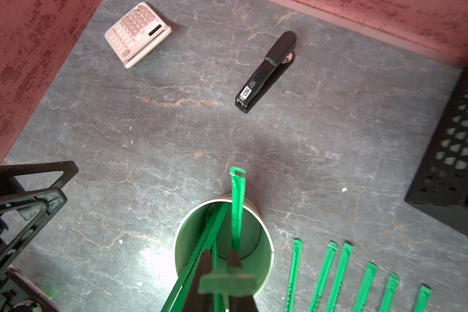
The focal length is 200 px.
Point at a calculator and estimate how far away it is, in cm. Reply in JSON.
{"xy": [133, 37], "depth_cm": 42.5}
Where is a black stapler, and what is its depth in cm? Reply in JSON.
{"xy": [279, 59], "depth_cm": 34.5}
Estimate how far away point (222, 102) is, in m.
0.40
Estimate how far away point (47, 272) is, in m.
0.39
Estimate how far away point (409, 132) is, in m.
0.35
